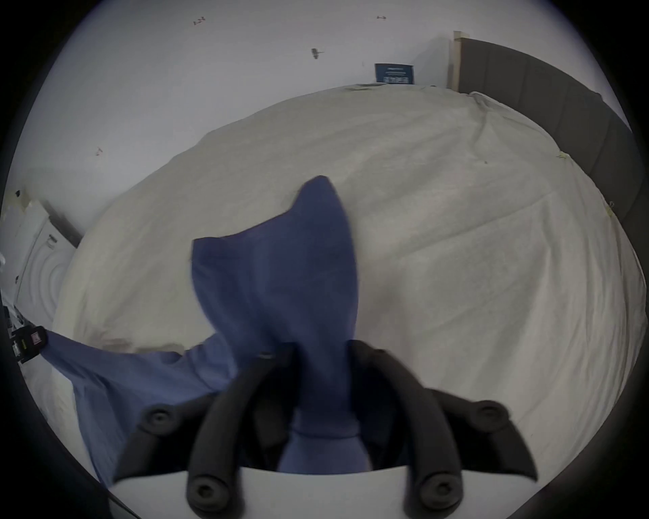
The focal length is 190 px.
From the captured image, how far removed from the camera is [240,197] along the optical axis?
0.21 m

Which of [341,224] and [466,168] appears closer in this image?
[341,224]

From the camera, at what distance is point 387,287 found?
130 mm

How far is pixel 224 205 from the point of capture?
21.0 centimetres

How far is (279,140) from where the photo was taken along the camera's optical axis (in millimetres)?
288

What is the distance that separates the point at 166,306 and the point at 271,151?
258 millimetres

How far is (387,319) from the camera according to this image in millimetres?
119

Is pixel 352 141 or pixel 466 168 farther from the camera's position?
pixel 352 141

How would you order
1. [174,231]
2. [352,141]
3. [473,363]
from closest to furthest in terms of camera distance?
[473,363]
[174,231]
[352,141]

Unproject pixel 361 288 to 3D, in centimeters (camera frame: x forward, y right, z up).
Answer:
(13.2, 2.6, -2.0)

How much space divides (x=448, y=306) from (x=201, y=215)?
27.8 centimetres

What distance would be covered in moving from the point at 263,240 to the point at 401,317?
0.414ft

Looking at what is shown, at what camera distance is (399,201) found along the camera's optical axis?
16.7 cm

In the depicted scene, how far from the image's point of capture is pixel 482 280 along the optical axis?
0.12 m

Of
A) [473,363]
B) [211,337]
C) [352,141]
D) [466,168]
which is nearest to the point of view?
[473,363]

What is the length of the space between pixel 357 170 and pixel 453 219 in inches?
4.55

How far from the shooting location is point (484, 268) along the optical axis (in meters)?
0.12

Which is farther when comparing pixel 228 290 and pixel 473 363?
pixel 228 290

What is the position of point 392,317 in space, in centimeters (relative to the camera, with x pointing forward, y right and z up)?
(11.9, 4.5, -3.8)

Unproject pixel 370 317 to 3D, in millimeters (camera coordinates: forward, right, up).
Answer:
(122, 30, -38)

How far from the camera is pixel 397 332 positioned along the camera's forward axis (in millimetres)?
114

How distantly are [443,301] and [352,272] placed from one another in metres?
0.07

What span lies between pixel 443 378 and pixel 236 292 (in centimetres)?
16.0
